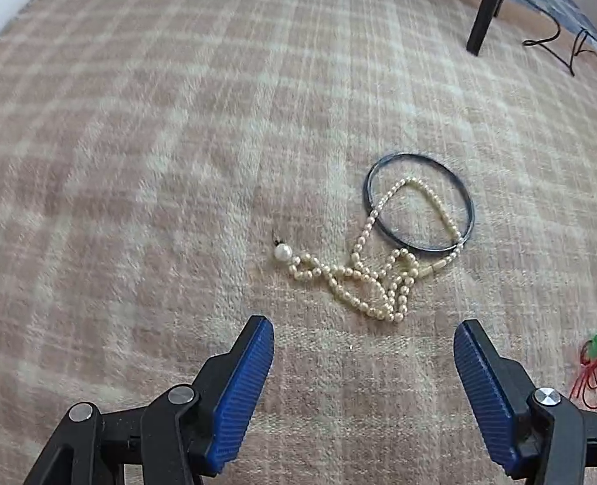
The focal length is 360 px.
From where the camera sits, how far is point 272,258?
174mm

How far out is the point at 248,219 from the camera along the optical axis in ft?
0.590

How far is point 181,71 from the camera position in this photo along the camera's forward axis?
8.49 inches

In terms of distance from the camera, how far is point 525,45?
0.327 meters

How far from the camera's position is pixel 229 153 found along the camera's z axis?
0.635 feet

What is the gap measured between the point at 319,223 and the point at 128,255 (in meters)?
0.098

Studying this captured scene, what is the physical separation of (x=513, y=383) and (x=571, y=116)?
354 millimetres

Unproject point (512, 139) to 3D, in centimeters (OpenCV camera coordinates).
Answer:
(16.6, -8.2, 24.1)

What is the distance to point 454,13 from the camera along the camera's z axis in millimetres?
325

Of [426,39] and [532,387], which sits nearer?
[532,387]

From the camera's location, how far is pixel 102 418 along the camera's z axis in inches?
2.91

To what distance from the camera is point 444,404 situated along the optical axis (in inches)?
6.04

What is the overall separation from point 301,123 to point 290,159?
2.9 cm

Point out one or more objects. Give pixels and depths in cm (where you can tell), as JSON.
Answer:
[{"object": "dark bangle", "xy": [418, 202]}, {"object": "plaid blanket", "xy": [124, 126], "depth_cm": 19.0}, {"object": "pearl necklace", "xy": [372, 272]}]

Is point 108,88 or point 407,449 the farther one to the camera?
point 108,88

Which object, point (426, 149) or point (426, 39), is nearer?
point (426, 149)

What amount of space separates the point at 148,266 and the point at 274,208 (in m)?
0.070

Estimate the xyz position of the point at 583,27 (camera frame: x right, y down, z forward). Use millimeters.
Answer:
(625, -501, 521)
